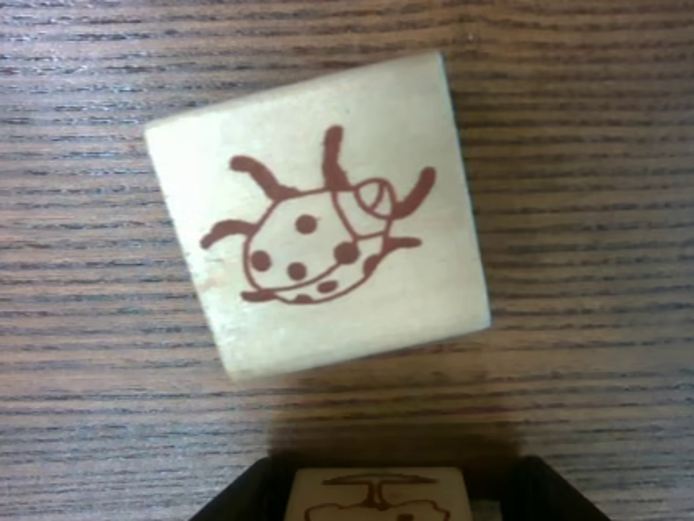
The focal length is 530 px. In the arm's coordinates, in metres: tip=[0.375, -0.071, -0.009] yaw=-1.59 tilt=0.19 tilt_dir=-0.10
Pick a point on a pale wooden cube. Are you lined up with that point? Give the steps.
Pale wooden cube: pixel (310, 171)
Going straight down, the gripper lands at: (398, 484)
Offset right in the picture: about -0.009 m
Offset up in the picture: about 0.056 m
Picture right, in the arm's axes = (cos(yaw), sin(yaw)) = (cos(-1.59), sin(-1.59)) = (-0.019, -1.000)
Picture up, in the arm's axes = (-sin(yaw), cos(yaw)) = (1.000, -0.019)
Move = offset right * picture right + offset up * picture up = -0.009 * (-0.019, -1.000) + 0.056 * (1.000, -0.019) = (0.056, 0.008) m
New position = tip + move = (0.375, -0.071) + (0.056, 0.008) = (0.431, -0.063) m
Distance to move = sqrt(0.056^2 + 0.008^2) = 0.057 m
Lined up (within 0.02 m)? 0.057 >= 0.02, so no
